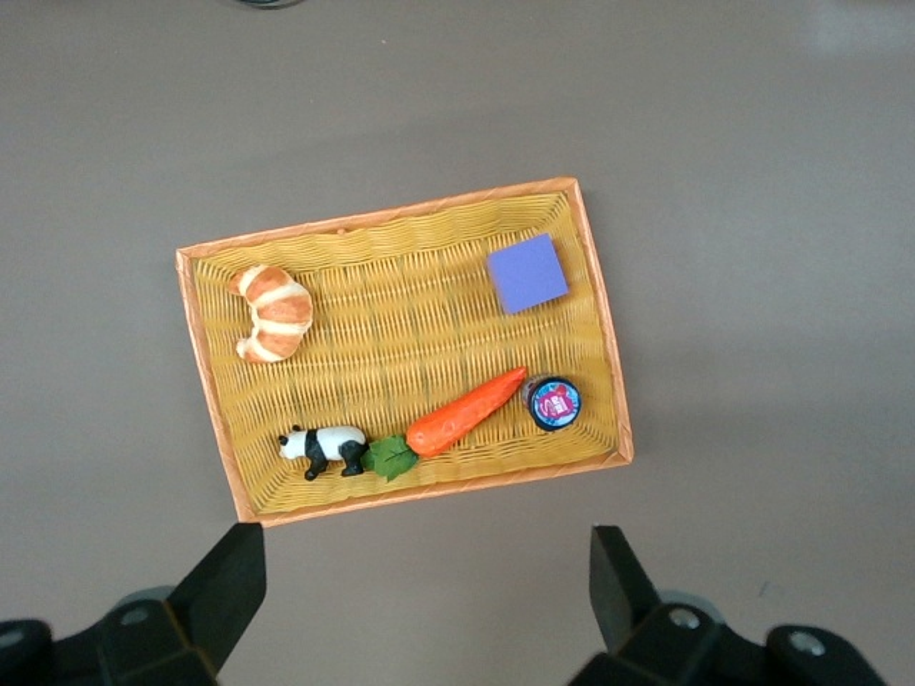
**Question:** What distance along the pointing axis separates the jaws from the basket at pixel [411, 329]?
[A] 24 centimetres
[B] 14 centimetres
[C] 43 centimetres
[D] 8 centimetres
**Answer:** C

**Question:** whats the distance gripper tips -> the croissant at pixel [280, 300]
[A] 24 centimetres
[B] 13 centimetres
[C] 43 centimetres
**Answer:** C

**Question:** How far does the basket at pixel [411, 329] sit to either side of the jaws?
[A] 4 centimetres left
[B] 4 centimetres right
**Answer:** A

